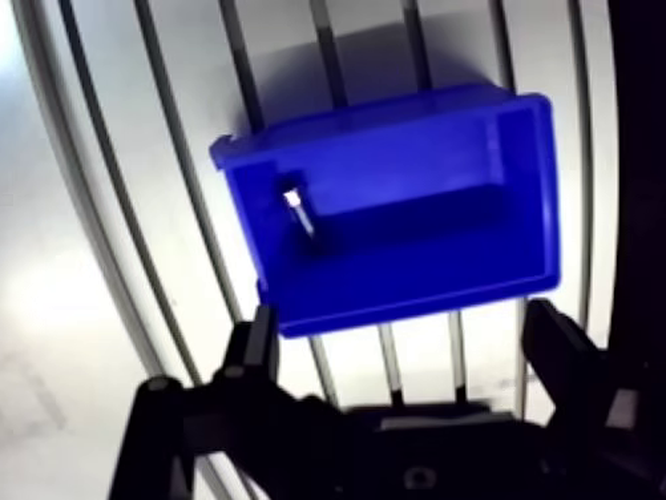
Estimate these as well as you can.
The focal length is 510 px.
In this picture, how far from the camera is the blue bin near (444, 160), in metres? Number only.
0.296
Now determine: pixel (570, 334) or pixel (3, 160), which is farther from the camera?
pixel (3, 160)
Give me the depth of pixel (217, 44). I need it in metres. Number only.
0.270
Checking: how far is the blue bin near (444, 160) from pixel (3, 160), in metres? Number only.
0.288
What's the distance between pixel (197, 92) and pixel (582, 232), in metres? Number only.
0.267
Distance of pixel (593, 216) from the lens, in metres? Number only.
0.311
